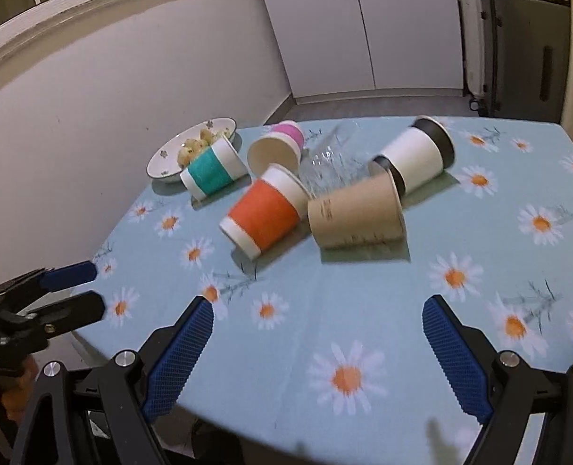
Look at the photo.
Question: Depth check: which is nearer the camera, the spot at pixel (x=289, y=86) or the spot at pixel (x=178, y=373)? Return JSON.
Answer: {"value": "spot at pixel (x=178, y=373)"}

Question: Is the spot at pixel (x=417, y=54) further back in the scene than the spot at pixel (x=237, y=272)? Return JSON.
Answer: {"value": true}

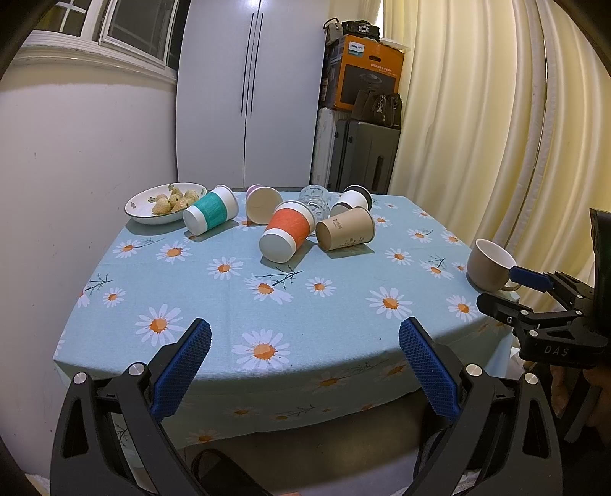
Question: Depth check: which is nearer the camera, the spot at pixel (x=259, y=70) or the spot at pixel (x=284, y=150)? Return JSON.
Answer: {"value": "spot at pixel (x=259, y=70)"}

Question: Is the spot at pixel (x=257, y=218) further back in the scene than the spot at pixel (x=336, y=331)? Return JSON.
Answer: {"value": true}

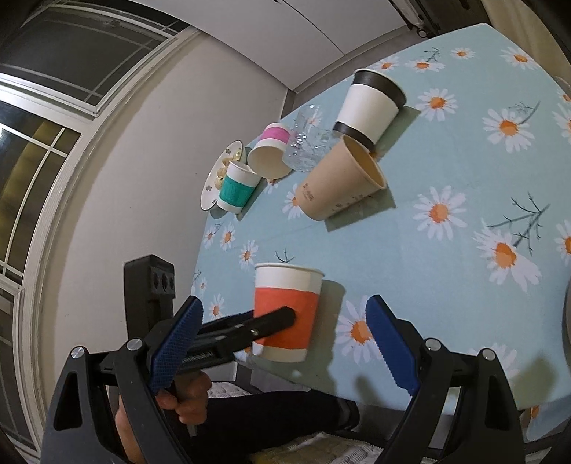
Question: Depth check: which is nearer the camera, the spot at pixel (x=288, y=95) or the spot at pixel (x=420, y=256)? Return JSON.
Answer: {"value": "spot at pixel (x=420, y=256)"}

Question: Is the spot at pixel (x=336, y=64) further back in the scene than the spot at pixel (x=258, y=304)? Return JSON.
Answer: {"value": true}

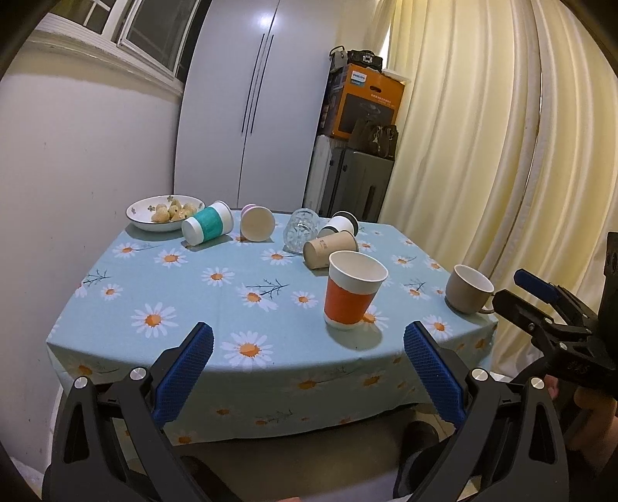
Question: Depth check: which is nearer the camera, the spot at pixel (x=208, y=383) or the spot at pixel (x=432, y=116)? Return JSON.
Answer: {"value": "spot at pixel (x=208, y=383)"}

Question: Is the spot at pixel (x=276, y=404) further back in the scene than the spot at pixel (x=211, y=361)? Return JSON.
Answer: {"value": true}

